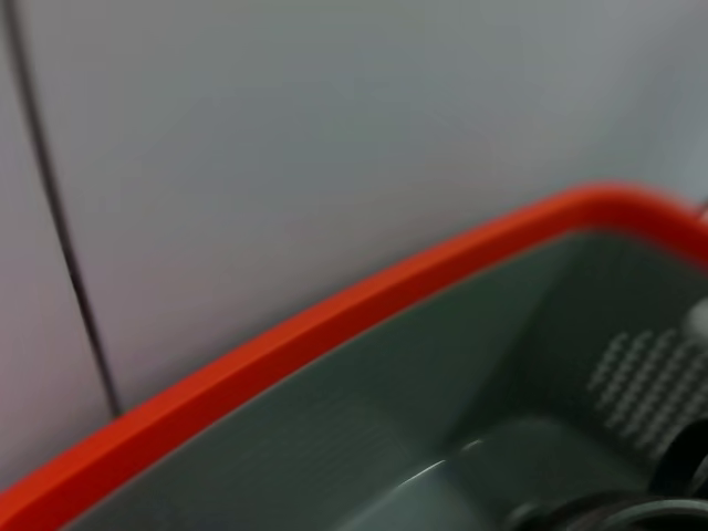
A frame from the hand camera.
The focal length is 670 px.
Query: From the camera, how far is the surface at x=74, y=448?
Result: Close to 218 millimetres.
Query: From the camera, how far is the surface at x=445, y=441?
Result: Close to 424 millimetres.
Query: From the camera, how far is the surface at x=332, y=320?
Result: Close to 265 millimetres.
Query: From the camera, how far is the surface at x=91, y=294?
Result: Close to 233 millimetres.
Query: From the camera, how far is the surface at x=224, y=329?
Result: Close to 286 millimetres.
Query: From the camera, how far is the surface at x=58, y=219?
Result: Close to 207 millimetres.
